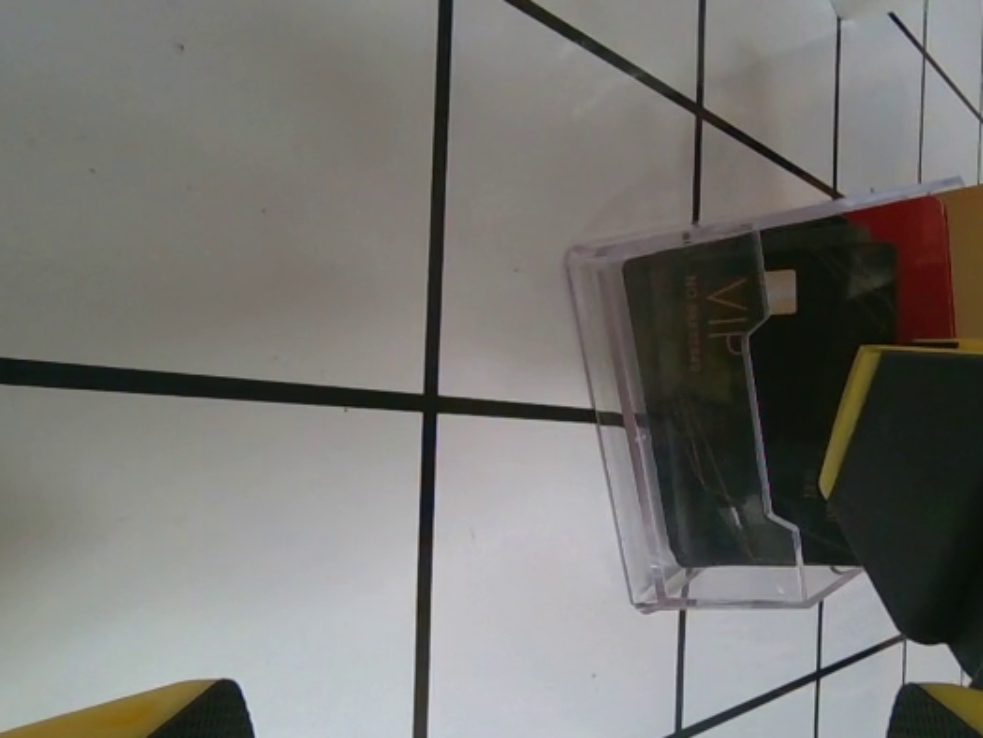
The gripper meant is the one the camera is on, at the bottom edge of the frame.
| Camera frame vertical offset sign from the gripper's centerline for the red credit card at (912, 225) | up |
| lateral move to align with the red credit card at (912, 225) | right: 93 millimetres |
| range to the red credit card at (912, 225) | 199 millimetres |
